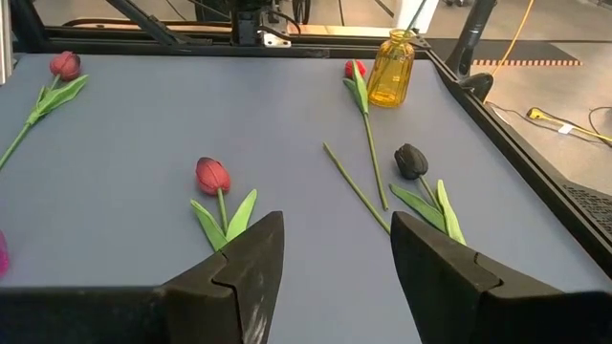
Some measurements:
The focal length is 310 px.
Q: In this image, is the red tulip seen at (211, 173) narrower than 70 millimetres? Answer yes or no.
A: Yes
Q: Can you tell me whether the red tulip seen at (211, 173) or the thin green tulip stem seen at (326, 147) is closer to the camera?
A: The red tulip
Q: I'd like the distance from the camera to the leaf seen at (419, 205). No need to be exact.
A: 358 millimetres
